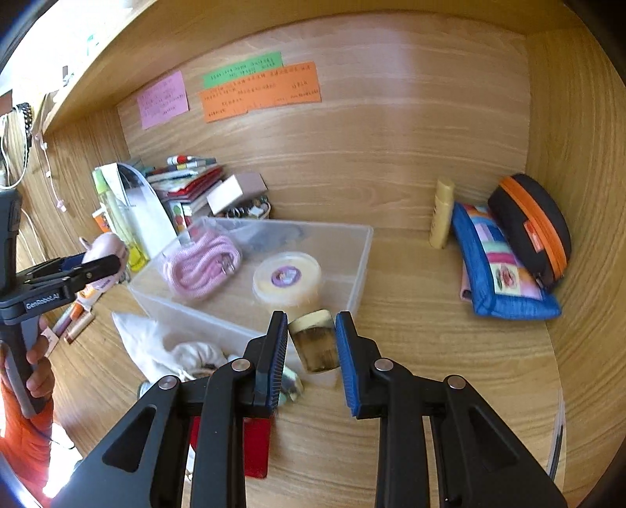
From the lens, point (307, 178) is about 15 inches away.
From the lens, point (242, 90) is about 12 inches away.
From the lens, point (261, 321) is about 11 inches away.
